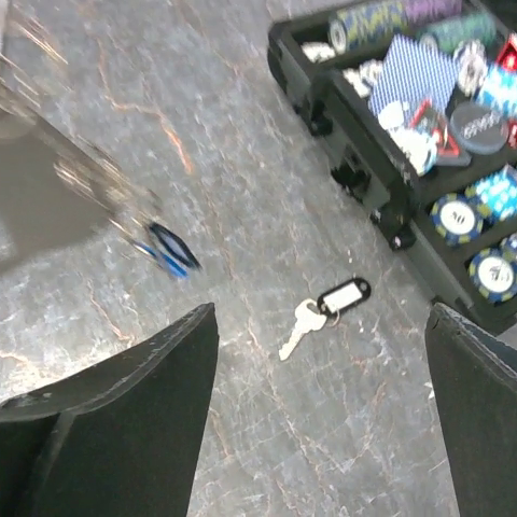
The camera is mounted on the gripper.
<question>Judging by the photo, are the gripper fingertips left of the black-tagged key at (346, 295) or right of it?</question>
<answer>Left</answer>
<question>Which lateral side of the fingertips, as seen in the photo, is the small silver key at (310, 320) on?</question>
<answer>Left</answer>
